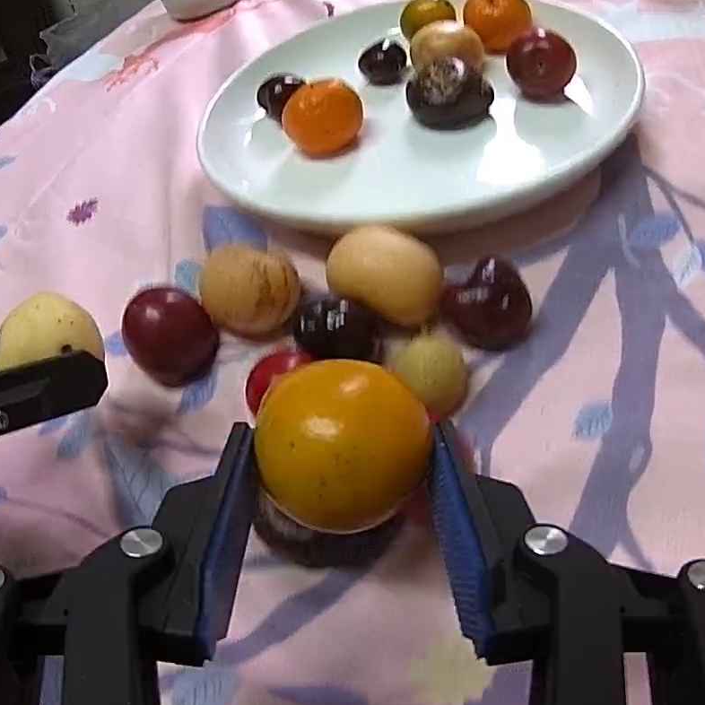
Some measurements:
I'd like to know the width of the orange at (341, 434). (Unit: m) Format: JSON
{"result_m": 0.035}
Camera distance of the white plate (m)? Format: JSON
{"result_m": 0.275}
